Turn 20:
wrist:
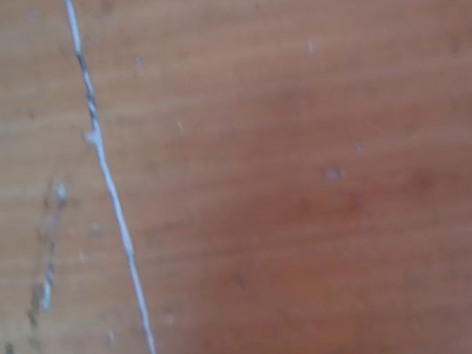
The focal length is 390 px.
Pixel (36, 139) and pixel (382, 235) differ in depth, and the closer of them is pixel (382, 235).
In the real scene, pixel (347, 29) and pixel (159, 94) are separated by 49 mm, point to point.
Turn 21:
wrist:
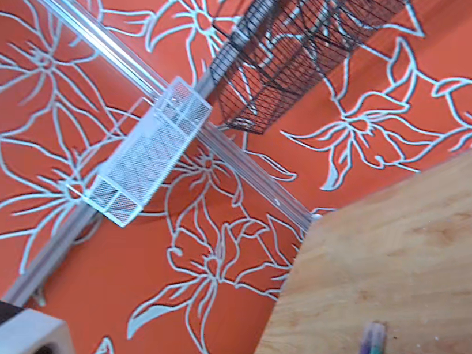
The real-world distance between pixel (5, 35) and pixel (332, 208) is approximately 745 mm.
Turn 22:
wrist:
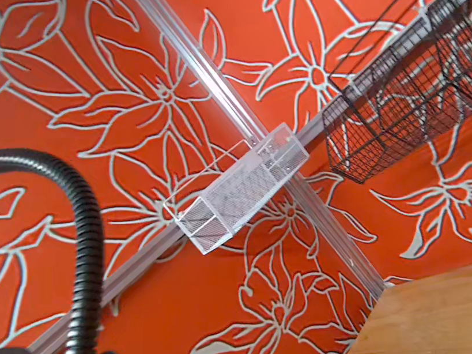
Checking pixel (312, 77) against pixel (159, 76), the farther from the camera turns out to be pixel (159, 76).
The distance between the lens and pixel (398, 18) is 601 mm.
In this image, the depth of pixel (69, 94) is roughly 811 mm.
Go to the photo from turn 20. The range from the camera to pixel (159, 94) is 106 mm.
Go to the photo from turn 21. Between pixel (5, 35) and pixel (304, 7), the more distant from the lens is pixel (5, 35).
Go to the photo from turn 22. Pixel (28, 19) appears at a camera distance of 839 mm.
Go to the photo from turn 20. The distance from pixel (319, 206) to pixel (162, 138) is 43 mm.
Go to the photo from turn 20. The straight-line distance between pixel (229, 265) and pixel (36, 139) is 60 mm.
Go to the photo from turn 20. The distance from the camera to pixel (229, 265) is 98 mm.
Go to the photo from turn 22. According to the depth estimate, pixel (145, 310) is 702 mm from the camera.
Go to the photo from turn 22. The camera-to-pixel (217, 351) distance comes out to 723 mm.
